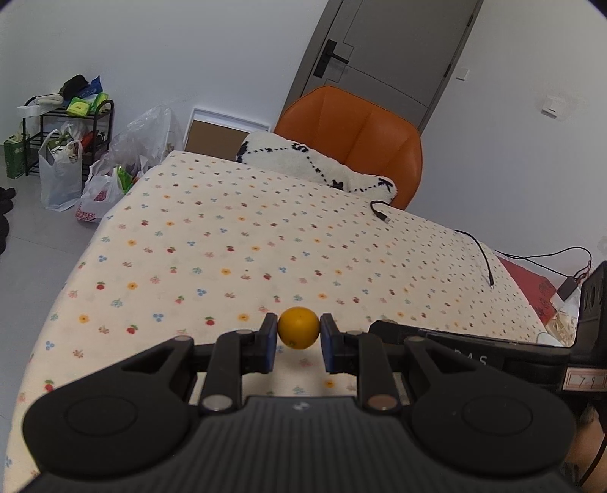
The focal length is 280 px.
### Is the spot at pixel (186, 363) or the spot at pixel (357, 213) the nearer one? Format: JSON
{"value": "spot at pixel (186, 363)"}

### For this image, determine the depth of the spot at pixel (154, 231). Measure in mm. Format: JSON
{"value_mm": 238}

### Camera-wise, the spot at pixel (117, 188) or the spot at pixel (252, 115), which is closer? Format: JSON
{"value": "spot at pixel (117, 188)"}

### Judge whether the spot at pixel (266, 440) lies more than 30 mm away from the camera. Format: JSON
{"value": true}

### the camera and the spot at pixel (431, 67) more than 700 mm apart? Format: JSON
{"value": true}

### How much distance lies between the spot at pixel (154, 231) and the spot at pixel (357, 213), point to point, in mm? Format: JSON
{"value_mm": 299}

